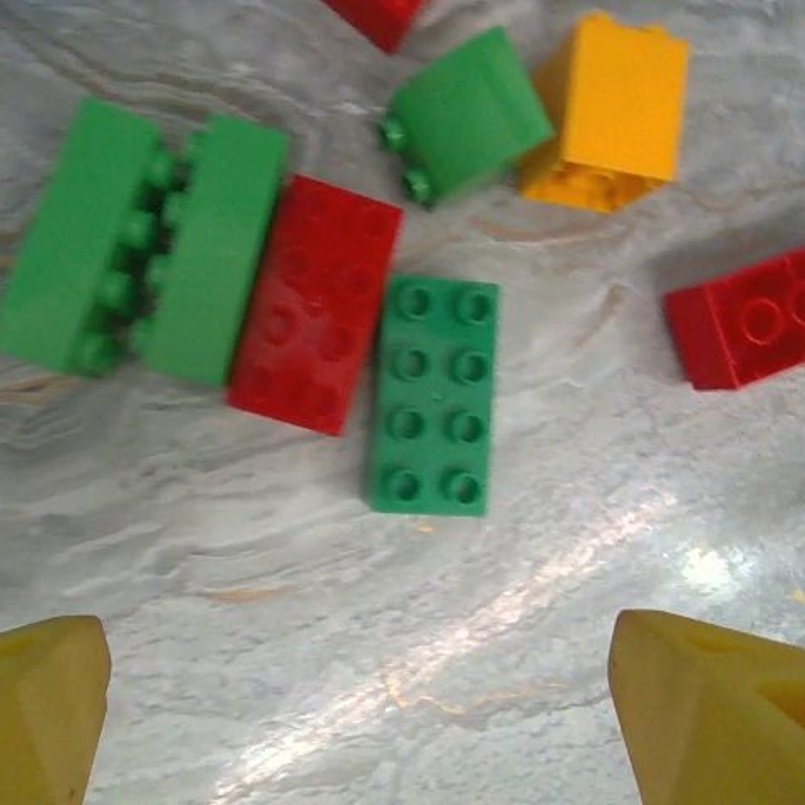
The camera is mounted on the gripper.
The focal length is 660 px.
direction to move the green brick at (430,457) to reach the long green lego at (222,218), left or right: left
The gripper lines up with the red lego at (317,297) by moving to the left.
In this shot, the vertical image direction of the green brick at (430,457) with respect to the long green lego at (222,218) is down.
